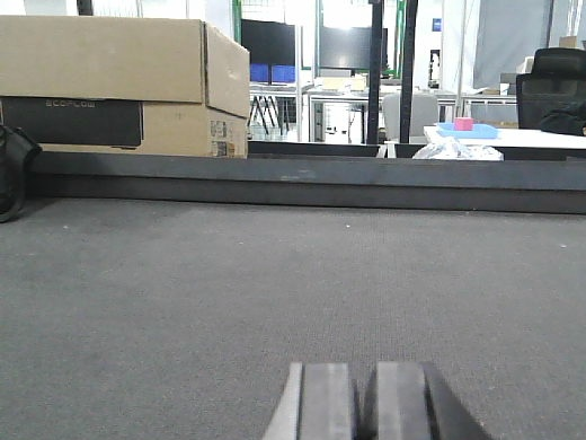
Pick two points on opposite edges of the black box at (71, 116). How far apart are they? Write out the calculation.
Physical size: about 7.3 cm
Opposite edges: (70, 143), (72, 98)
Apparent size = sqrt((72 - 70)^2 + (143 - 98)^2) = 45 px
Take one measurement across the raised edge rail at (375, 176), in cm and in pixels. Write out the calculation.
Physical size: about 7.9 cm
Opposite edges: (375, 207), (376, 159)
Apparent size = sqrt((376 - 375)^2 + (207 - 159)^2) = 48 px
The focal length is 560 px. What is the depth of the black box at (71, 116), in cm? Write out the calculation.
Depth = focal length * physical size / apparent size = 560 * 7.3 / 45 = 90.8 cm
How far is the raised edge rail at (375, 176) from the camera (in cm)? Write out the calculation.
Depth = focal length * physical size / apparent size = 560 * 7.9 / 48 = 92.2 cm
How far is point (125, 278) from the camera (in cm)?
61.3
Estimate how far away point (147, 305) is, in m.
0.546
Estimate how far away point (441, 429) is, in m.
0.089
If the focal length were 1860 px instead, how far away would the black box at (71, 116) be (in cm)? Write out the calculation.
Depth = focal length * physical size / apparent size = 1860 * 7.3 / 45 = 301.7 cm
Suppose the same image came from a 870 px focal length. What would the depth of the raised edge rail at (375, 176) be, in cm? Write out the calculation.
Depth = focal length * physical size / apparent size = 870 * 7.9 / 48 = 143.2 cm
